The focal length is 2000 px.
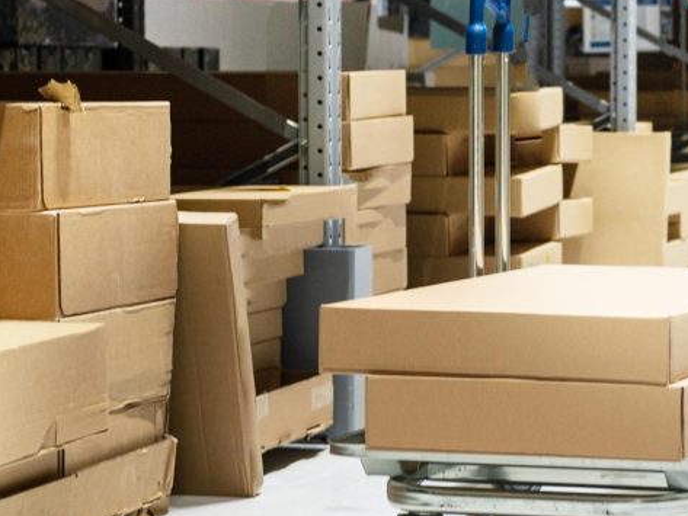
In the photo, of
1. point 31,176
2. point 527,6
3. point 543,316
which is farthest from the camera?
point 527,6

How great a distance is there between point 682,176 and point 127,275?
3849mm

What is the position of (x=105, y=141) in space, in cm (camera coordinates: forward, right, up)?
(358, -43, 21)

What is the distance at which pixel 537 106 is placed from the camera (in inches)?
234

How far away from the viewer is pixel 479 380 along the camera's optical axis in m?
2.91

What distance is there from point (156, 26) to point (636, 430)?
7706 mm

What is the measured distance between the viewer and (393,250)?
5084 mm

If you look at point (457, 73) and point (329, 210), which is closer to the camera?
point (329, 210)

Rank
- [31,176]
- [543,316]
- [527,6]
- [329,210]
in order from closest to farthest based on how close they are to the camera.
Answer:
[543,316], [31,176], [329,210], [527,6]

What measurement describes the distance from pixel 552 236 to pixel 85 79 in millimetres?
1521

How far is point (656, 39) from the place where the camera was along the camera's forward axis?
357 inches

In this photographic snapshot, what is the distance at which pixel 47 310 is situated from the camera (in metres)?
3.38

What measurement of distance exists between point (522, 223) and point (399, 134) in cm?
104

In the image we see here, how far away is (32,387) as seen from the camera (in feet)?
10.2

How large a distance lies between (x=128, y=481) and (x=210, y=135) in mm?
1682

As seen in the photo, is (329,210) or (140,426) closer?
(140,426)

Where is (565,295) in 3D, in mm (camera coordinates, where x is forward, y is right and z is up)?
(3107, 345, -59)

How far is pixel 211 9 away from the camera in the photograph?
392 inches

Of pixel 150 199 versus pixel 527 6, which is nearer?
pixel 150 199

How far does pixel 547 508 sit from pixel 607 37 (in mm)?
9537

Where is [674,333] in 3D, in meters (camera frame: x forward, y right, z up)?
(2.82, 0.47, -0.11)

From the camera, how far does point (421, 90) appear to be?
5773mm

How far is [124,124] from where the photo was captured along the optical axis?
3649mm
